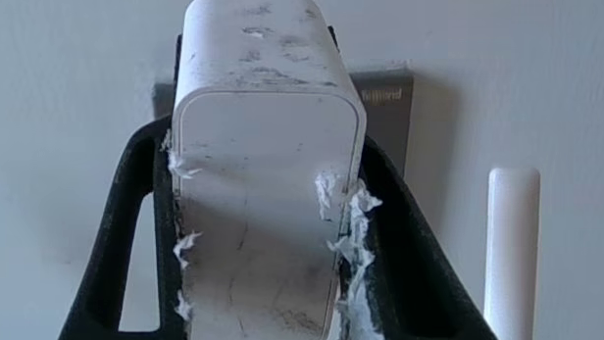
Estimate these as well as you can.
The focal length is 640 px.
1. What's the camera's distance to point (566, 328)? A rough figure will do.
I'd estimate 34 cm.
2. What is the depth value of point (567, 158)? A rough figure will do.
Its depth is about 29 cm.
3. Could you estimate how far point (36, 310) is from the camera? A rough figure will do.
30 cm from the camera.
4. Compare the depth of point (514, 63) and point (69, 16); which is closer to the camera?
The closer one is point (69, 16).
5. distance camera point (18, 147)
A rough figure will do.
Its depth is about 25 cm.
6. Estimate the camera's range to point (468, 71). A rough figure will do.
Somewhere near 27 cm.
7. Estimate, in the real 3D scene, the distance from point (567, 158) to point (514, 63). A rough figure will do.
They're about 5 cm apart.
